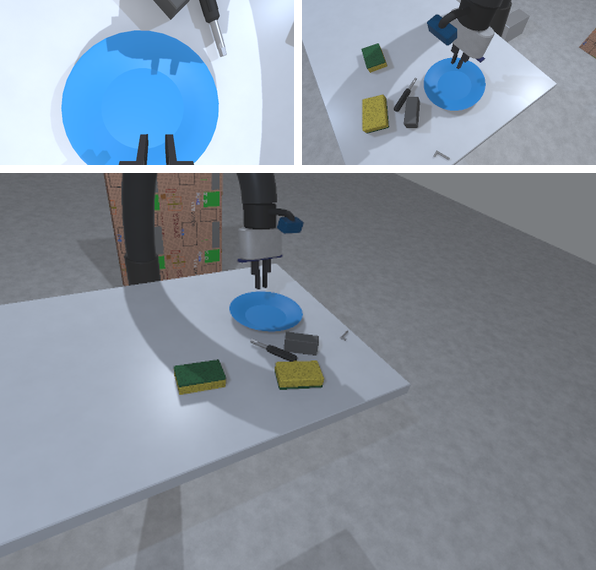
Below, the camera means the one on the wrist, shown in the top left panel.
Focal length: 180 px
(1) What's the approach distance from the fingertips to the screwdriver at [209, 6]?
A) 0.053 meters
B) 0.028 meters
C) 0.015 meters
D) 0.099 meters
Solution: D)
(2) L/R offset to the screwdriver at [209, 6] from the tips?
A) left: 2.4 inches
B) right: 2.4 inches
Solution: B)
